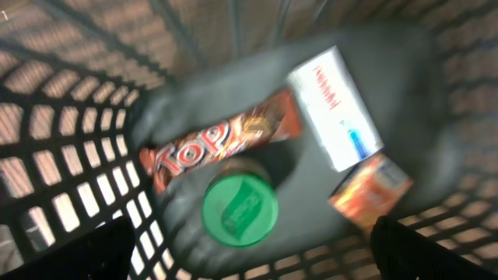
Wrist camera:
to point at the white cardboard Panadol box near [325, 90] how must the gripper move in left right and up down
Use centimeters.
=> right: 7.9 cm; up: 0.3 cm
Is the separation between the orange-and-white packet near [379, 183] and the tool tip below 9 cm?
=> nope
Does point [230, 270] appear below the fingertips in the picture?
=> yep
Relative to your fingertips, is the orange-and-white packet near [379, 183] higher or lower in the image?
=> higher
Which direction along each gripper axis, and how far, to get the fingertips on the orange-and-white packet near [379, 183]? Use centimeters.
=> right: 14.2 cm; down: 9.3 cm; forward: 15.7 cm
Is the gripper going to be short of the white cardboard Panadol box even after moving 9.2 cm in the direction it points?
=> yep
